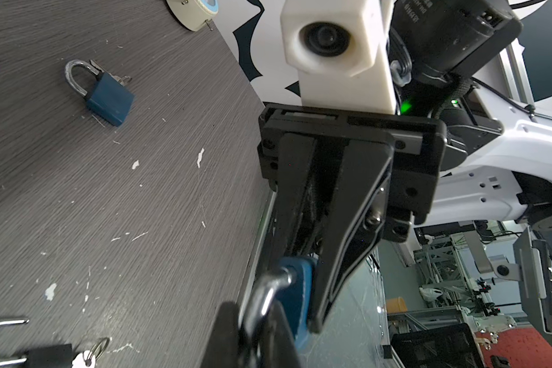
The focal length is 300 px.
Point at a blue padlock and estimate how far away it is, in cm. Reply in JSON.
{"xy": [109, 98], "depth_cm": 31.4}
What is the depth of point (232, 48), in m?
0.69
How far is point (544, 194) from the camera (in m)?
0.32
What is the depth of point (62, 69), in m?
0.30
